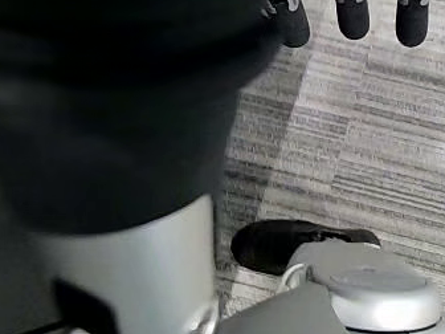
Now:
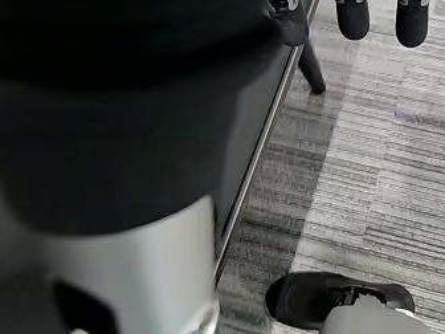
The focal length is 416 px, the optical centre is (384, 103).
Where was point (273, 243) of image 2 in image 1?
[239, 190]
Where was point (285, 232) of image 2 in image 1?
[251, 180]
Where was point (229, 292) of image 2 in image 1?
hidden
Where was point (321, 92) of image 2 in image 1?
hidden
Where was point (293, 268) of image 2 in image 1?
[259, 215]
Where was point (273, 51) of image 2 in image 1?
on the gripper
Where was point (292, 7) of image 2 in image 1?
on the gripper
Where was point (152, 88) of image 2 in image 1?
on the gripper
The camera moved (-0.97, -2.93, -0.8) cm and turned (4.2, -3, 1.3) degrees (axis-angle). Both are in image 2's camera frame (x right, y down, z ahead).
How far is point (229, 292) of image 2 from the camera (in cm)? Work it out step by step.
Match in image 1: hidden, so can't triangulate
Estimated depth ~ 55.4 cm
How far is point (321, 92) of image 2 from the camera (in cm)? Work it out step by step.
Match in image 1: hidden, so can't triangulate
Estimated depth ~ 64.8 cm
